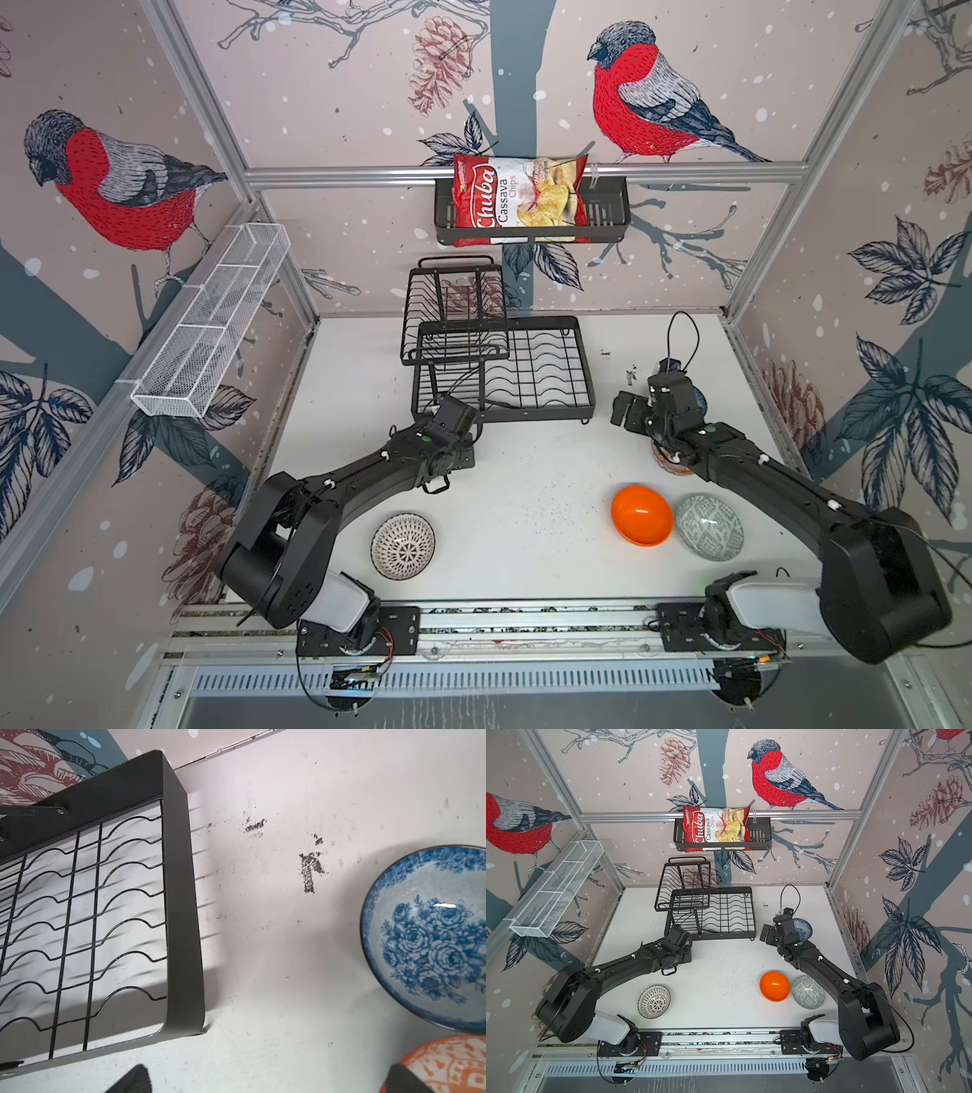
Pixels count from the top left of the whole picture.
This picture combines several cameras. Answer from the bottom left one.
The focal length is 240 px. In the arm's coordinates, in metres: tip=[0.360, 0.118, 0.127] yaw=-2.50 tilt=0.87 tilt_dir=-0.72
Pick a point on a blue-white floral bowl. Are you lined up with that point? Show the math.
Blue-white floral bowl: at (469, 939)
Where the gripper would land if it went straight down: (299, 1057)
Offset right in the picture ≈ 0.138 m
Offset up in the picture ≈ 0.080 m
Picture right, in the arm's axes = (cos(yaw), sin(yaw)) = (cos(-2.50), sin(-2.50)) = (-0.801, -0.598)
Picture up, in the arm's axes = (-sin(yaw), cos(yaw)) = (0.598, -0.801)
Move = offset right × picture right + offset up × picture up = 0.138 × (-0.801, -0.598) + 0.080 × (0.598, -0.801) = (-0.063, -0.147) m
New position = tip + move = (0.360, 0.118) + (-0.063, -0.147) = (0.297, -0.029) m
Distance to move = √((-0.063)² + (-0.147)²) = 0.160 m
Lined up (within 0.02 m)? 0.160 ≥ 0.02, so no
